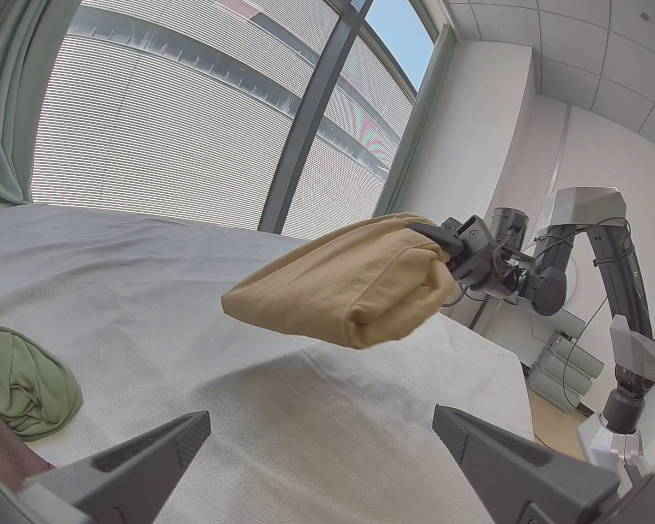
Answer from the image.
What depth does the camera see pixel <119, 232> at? 58.1 cm
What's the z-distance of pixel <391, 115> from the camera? 190.7 cm
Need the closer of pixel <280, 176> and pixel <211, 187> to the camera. Pixel <211, 187>
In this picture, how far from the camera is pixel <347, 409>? 30.2 cm
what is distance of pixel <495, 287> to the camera 28.8 cm
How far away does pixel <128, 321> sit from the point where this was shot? 28.2 cm
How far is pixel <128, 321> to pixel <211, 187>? 109.7 cm
